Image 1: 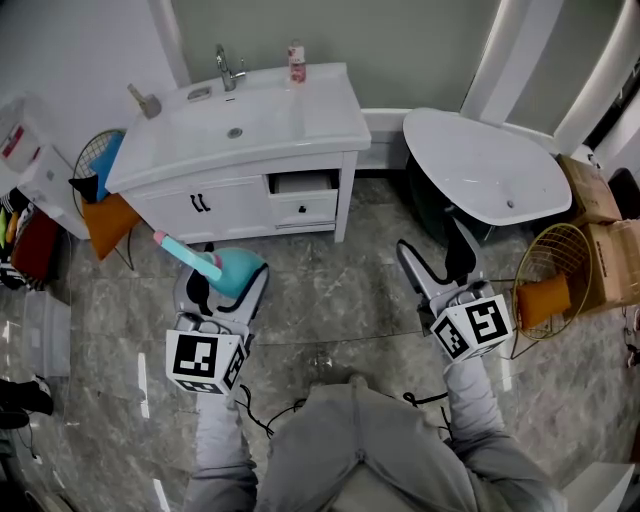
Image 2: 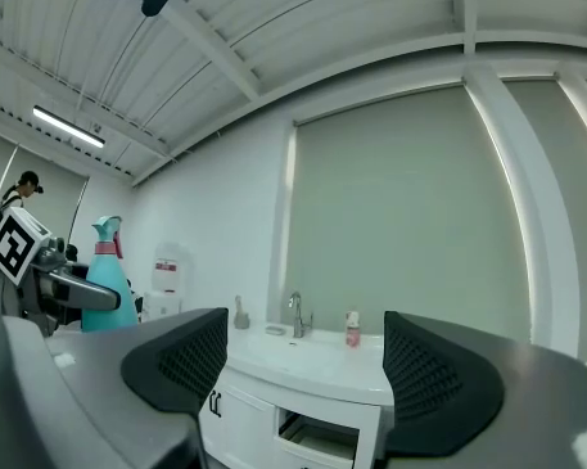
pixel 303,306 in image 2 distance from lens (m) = 1.3
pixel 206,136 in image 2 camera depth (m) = 2.3
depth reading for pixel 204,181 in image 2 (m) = 2.0
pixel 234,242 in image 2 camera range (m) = 1.5
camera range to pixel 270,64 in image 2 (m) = 1.4
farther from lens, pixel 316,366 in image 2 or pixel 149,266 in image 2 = pixel 149,266 in image 2
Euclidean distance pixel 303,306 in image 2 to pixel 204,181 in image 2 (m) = 1.7
